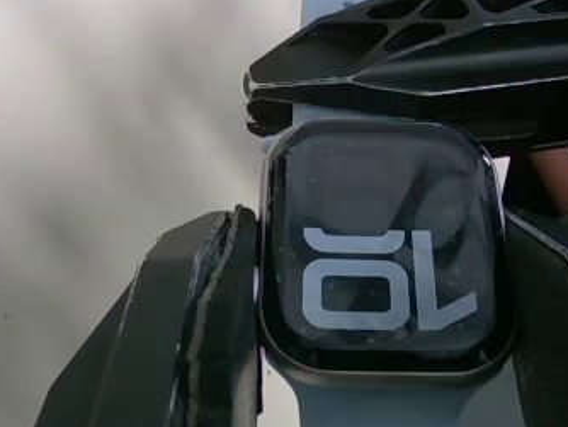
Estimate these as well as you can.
- Could you figure out which of the spot at pixel x=473, y=240 and the spot at pixel x=77, y=160 is farther away?
Options: the spot at pixel x=77, y=160 | the spot at pixel x=473, y=240
- the spot at pixel x=77, y=160
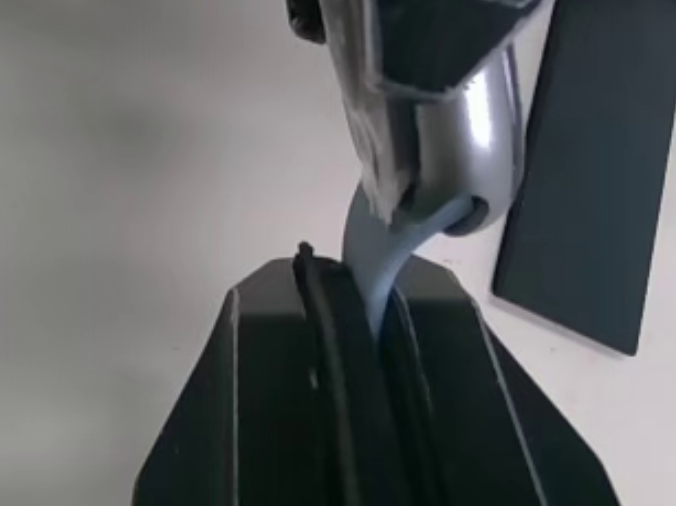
- Could you figure out which of the spot at pixel x=371, y=322 and the spot at pixel x=1, y=236 is farther away?
Options: the spot at pixel x=371, y=322 | the spot at pixel x=1, y=236
- the spot at pixel x=1, y=236
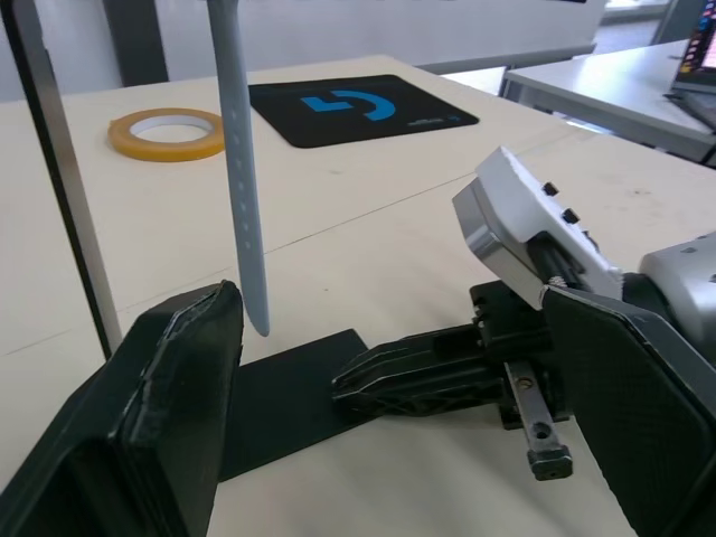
- Could you figure out which of the spot at pixel x=498, y=423 and the spot at pixel x=106, y=18 is farther away?
Options: the spot at pixel x=498, y=423 | the spot at pixel x=106, y=18
- the spot at pixel x=106, y=18
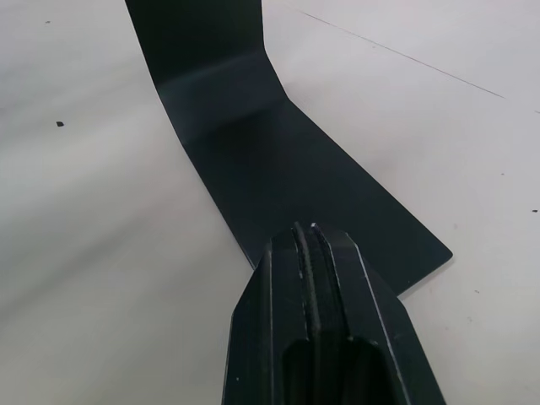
- Could you figure out which of the spot at pixel x=445, y=261 and the spot at pixel x=330, y=154 is farther away?
Options: the spot at pixel x=445, y=261 | the spot at pixel x=330, y=154
- the spot at pixel x=330, y=154
